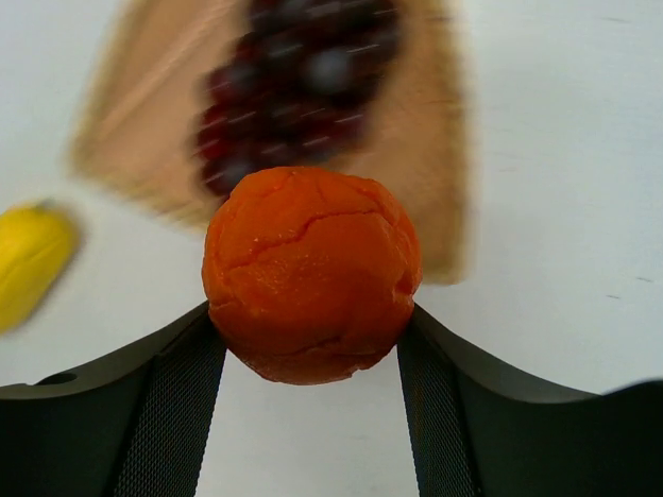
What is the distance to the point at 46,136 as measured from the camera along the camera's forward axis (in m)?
0.253

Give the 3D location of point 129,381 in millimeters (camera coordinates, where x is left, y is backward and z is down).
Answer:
(37, -75, 24)

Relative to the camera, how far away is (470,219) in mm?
266

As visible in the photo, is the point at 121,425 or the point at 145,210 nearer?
the point at 121,425

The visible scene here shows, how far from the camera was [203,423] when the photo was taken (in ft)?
0.386

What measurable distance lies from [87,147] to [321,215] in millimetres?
214

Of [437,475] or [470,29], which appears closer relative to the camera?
[437,475]

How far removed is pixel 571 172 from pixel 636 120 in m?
0.046

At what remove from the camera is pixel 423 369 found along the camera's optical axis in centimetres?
10.3

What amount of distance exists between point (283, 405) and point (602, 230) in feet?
0.827

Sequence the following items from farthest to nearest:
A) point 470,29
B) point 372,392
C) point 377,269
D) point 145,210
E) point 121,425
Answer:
point 372,392 → point 145,210 → point 470,29 → point 377,269 → point 121,425

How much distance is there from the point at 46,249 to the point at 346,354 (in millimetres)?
241

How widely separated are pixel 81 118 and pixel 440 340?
0.253 m

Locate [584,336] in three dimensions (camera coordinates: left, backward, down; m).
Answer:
(-0.178, -0.288, 0.062)

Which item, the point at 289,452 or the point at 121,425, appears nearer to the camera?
the point at 121,425

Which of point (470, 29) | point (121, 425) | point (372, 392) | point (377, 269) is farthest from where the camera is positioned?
point (372, 392)

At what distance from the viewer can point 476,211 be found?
0.867ft

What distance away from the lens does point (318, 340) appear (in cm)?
10.7

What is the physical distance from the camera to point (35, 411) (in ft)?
0.167

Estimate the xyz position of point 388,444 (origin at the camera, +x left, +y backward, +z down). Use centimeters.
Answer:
(-4.4, -31.9, 15.3)

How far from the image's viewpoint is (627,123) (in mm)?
248

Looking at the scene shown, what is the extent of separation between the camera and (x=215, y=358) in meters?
0.129

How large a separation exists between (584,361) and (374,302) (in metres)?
0.262
